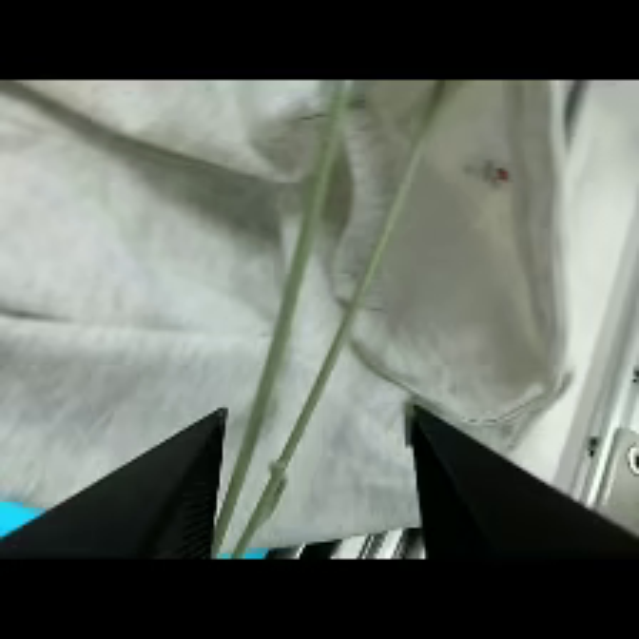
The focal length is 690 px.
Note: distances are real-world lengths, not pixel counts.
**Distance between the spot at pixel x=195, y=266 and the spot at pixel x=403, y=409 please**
approximately 12.1 centimeters

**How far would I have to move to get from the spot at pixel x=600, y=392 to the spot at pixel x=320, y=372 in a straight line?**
approximately 19.6 centimeters

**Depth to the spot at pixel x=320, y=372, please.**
approximately 30.3 centimeters

